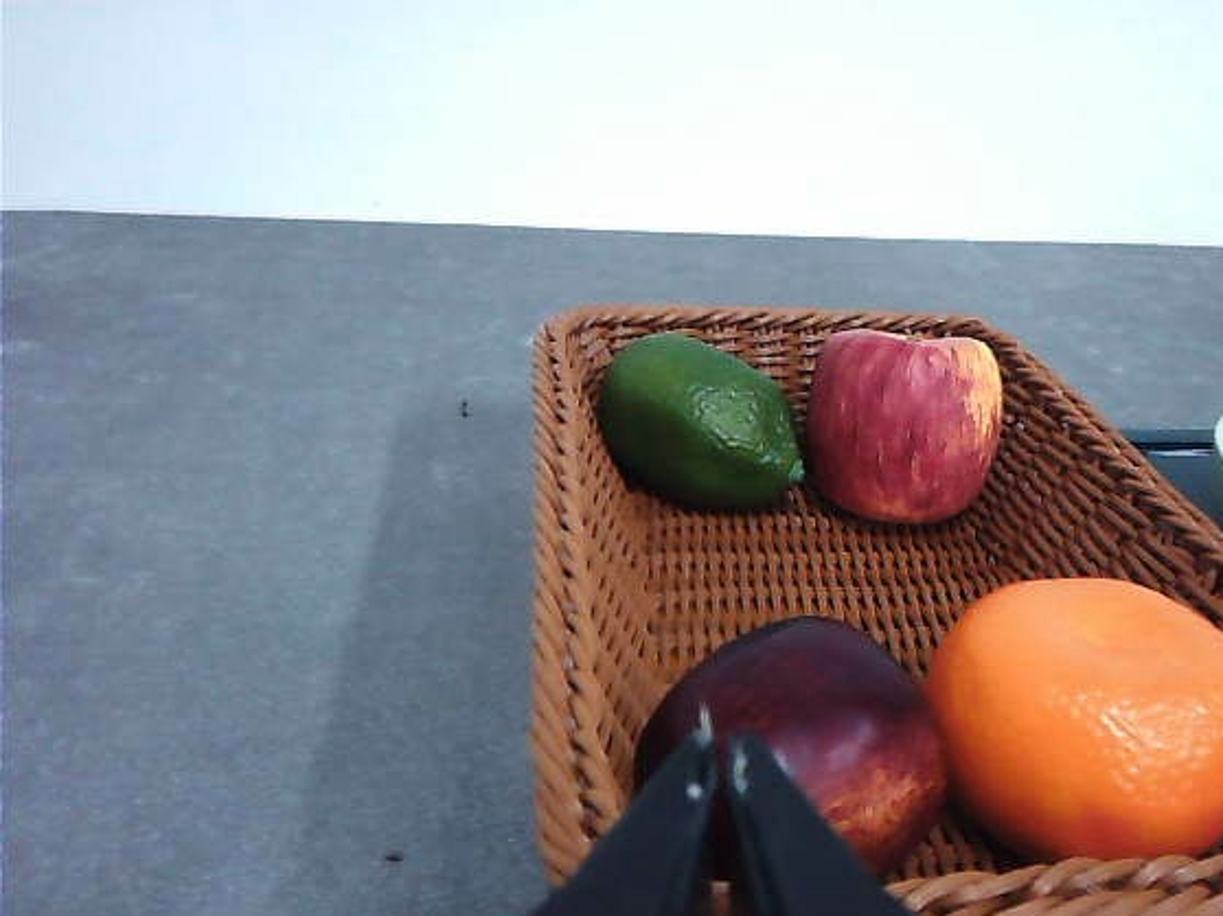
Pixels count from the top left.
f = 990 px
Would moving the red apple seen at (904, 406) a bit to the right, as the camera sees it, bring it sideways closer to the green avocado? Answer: no
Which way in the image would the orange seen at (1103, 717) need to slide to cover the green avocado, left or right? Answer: left
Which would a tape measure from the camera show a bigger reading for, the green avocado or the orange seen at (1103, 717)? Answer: the green avocado
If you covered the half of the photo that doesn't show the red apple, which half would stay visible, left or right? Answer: right
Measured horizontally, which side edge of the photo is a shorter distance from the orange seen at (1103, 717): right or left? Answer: right
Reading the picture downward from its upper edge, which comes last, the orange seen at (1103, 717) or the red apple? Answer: the orange
